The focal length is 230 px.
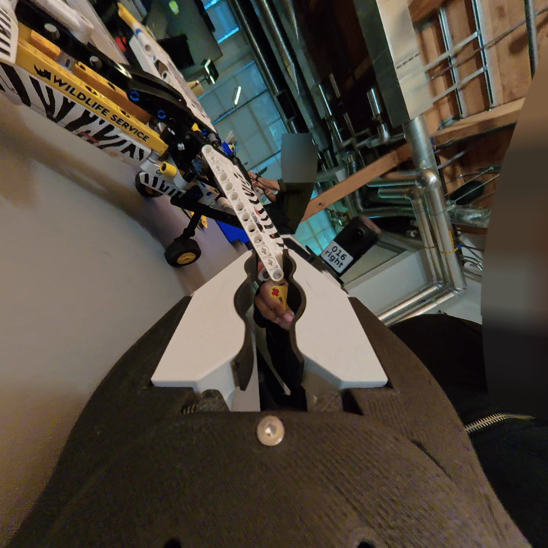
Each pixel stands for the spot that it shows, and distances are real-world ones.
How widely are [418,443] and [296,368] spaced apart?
35 mm

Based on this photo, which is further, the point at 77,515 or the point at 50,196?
the point at 50,196

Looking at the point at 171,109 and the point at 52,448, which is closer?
the point at 52,448

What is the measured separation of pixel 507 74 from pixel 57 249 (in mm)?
3593

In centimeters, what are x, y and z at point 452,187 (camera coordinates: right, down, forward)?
(243.5, -117.9, 314.1)

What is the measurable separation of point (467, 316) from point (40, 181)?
3581mm

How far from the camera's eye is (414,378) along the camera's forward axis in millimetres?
65

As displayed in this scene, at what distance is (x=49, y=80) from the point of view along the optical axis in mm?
110

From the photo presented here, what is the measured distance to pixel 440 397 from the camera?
2.38 inches

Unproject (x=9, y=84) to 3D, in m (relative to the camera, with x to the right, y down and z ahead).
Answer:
(-0.123, -0.089, 0.107)

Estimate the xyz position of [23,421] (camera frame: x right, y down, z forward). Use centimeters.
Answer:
(-7.8, 4.6, 7.1)

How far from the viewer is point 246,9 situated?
4.522 meters

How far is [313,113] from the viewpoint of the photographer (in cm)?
491.1

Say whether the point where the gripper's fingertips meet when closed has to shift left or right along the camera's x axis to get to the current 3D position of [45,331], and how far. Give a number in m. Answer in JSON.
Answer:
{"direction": "left", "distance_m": 0.089}

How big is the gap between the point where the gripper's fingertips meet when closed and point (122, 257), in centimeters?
10.4

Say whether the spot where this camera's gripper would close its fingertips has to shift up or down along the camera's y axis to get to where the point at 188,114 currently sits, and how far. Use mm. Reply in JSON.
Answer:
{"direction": "up", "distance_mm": 91}

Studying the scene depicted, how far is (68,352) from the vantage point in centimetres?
9.4

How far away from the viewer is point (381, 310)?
3.395 meters

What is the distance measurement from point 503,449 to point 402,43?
313.3 cm

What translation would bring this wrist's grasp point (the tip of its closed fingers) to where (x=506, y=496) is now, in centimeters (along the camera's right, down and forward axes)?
(19.3, 19.9, 3.8)

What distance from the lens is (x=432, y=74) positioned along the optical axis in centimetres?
267.0

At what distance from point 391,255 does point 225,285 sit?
4.002 meters

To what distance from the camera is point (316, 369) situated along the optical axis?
0.222 feet

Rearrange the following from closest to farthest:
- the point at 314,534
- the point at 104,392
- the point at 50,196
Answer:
the point at 314,534, the point at 104,392, the point at 50,196

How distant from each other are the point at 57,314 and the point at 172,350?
0.066 meters

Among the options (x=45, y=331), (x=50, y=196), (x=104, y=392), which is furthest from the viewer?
(x=50, y=196)

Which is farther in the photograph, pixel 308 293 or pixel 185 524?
pixel 308 293
